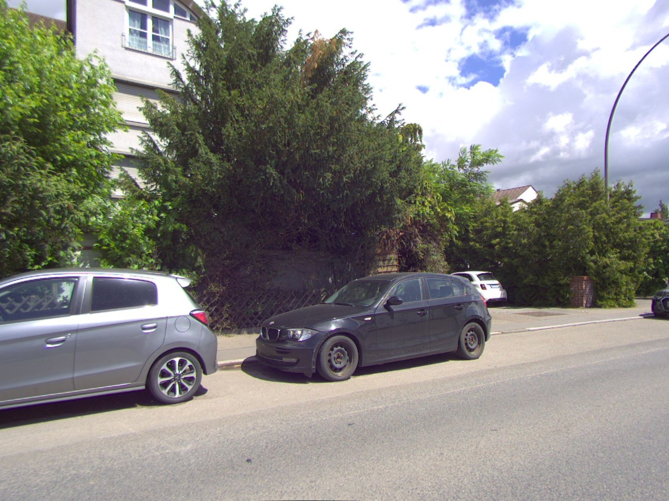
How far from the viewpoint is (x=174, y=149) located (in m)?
8.38

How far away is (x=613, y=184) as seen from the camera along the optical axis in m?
17.7

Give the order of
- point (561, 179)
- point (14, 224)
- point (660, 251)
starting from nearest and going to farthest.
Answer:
point (14, 224)
point (561, 179)
point (660, 251)

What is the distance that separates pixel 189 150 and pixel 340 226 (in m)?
3.76

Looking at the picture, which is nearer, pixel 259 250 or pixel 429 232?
pixel 259 250

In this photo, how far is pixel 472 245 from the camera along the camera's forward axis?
2011 centimetres

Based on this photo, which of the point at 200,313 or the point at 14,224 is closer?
the point at 200,313

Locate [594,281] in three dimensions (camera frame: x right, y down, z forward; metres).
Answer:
(10.08, 1.16, 16.59)

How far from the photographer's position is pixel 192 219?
8.23 m

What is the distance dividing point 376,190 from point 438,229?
3.46 meters

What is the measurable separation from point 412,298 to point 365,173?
293cm

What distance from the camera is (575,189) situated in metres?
17.4

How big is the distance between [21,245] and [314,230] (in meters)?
6.01

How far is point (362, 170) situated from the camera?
8190mm

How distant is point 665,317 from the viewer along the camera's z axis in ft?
42.5

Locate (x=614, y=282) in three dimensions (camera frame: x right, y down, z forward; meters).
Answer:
(10.76, 1.20, 16.51)

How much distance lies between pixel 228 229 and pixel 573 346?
277 inches

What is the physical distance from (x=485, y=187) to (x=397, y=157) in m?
5.94

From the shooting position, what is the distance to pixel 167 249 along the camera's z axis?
831 centimetres

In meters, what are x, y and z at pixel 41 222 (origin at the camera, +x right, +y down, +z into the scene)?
(-5.17, -0.47, 7.00)

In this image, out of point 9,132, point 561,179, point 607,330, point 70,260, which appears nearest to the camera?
point 9,132

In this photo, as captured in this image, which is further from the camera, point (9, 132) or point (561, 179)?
point (561, 179)

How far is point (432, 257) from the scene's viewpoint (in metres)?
11.7
